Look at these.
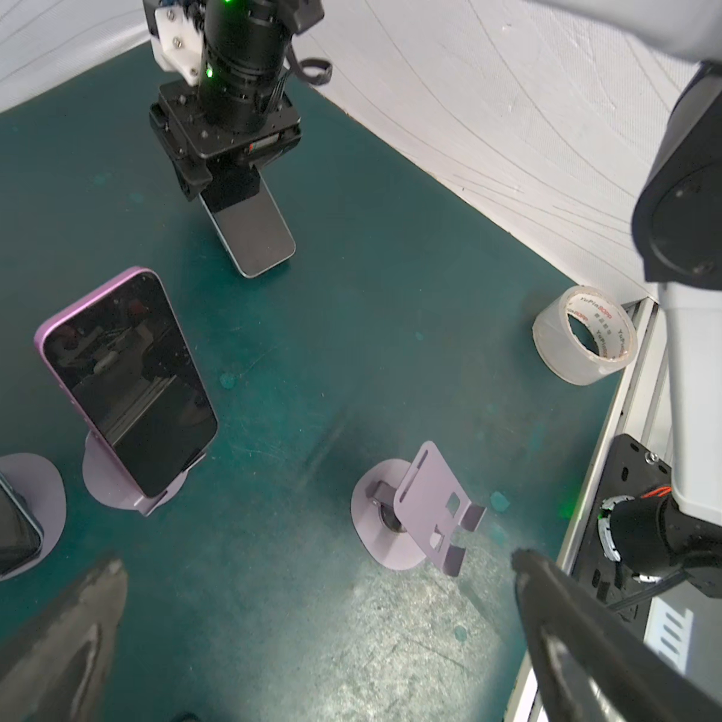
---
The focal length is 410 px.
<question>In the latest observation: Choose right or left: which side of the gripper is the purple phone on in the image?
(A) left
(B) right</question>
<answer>A</answer>
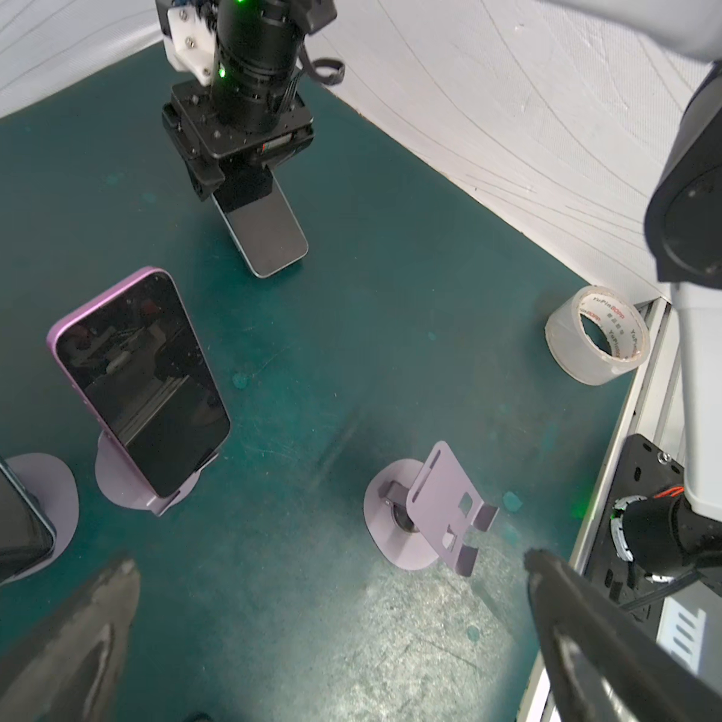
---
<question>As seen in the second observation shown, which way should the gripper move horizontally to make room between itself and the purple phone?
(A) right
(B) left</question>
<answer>A</answer>
